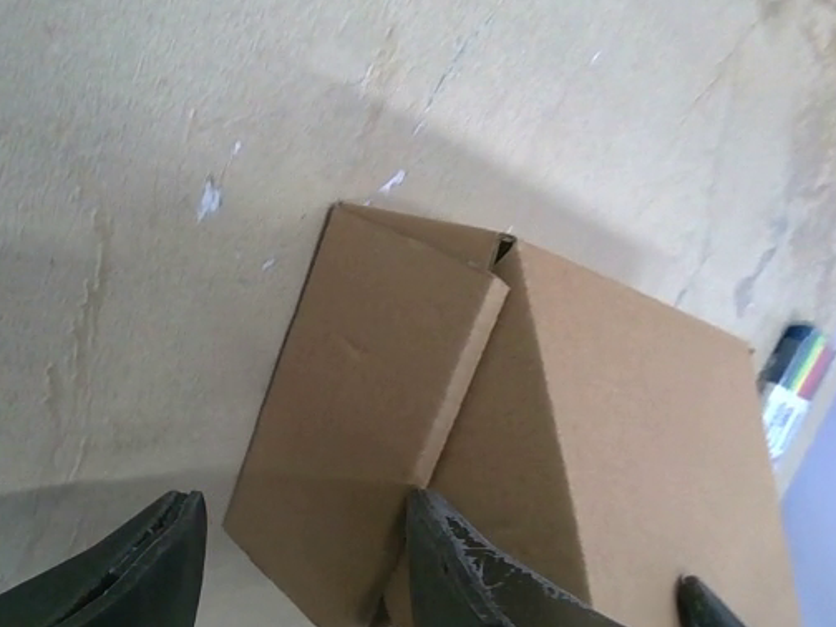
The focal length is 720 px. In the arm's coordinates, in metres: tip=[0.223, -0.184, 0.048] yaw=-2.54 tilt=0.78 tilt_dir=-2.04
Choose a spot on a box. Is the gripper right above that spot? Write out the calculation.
Box: pixel (493, 379)
Spot straight below the gripper: (202, 429)
Error right in the image ≈ 0.036 m
Error up in the image ≈ 0.024 m
Image right, in the arm's axes = (cos(yaw), sin(yaw)) = (cos(-2.54), sin(-2.54)) = (-0.824, -0.566)
Image up, in the arm's axes = (-sin(yaw), cos(yaw)) = (0.566, -0.824)
Move = error right × image right + error up × image up = 0.036 × (-0.824, -0.566) + 0.024 × (0.566, -0.824) = (-0.016, -0.040) m
Goal = tip + move = (0.223, -0.184) + (-0.016, -0.040) = (0.207, -0.224) m
Length of the move = √((-0.016)² + (-0.040)²) = 0.043 m
Lined up (within 0.02 m)? 0.043 ≥ 0.02, so no
